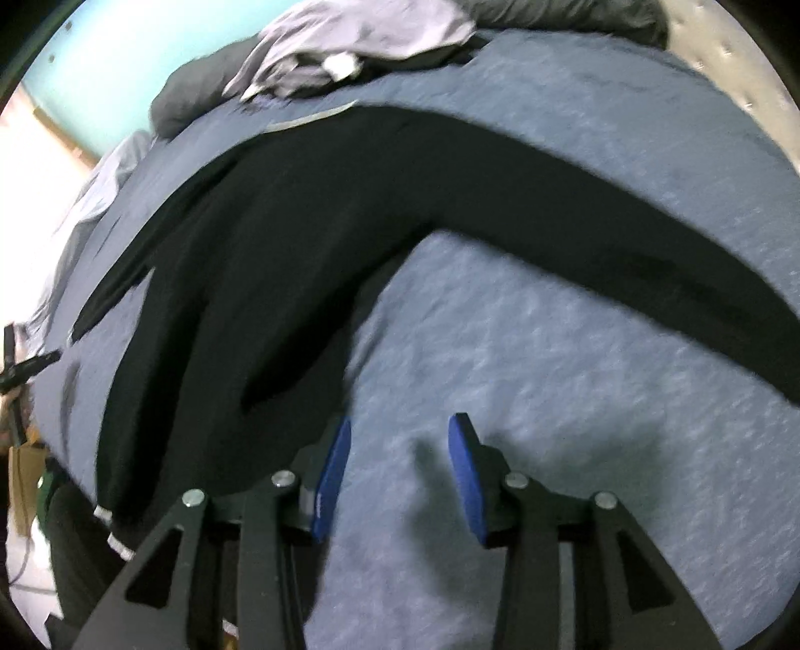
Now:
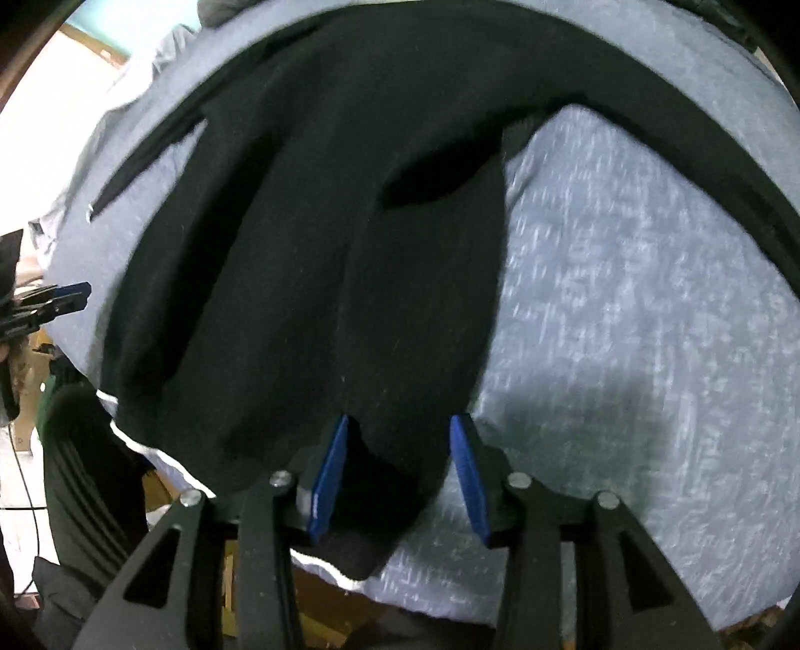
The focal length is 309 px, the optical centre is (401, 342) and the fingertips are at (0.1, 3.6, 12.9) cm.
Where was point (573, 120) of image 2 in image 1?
[428, 254]
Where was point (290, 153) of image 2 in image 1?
[210, 318]
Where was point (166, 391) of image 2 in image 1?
[148, 511]
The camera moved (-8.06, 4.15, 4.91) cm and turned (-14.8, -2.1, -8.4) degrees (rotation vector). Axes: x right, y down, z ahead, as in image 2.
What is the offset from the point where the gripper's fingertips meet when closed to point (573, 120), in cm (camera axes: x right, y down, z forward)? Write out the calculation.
Match in image 1: (428, 254)
Lens distortion: too large to triangulate
Estimated depth ≈ 14.3 cm
Right of the camera ≈ 11.7 cm
Down from the camera ≈ -15.1 cm
From the fingertips = (right, down, depth) − fingertips = (11.7, -15.1, 14.3) − (0.1, 3.6, 12.9) = (11.6, -18.7, 1.4) cm
If I closed now, would that point be between the fingertips? no
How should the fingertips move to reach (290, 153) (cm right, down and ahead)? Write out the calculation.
Match in image 1: (210, 318)
Lens distortion: too large to triangulate
Estimated depth ≈ 19.1 cm
Right of the camera ≈ -8.4 cm
Down from the camera ≈ -14.4 cm
From the fingertips = (right, down, depth) − fingertips = (-8.4, -14.4, 19.1) − (0.1, 3.6, 12.9) = (-8.5, -18.0, 6.2) cm
If I closed now, would that point be between the fingertips? no
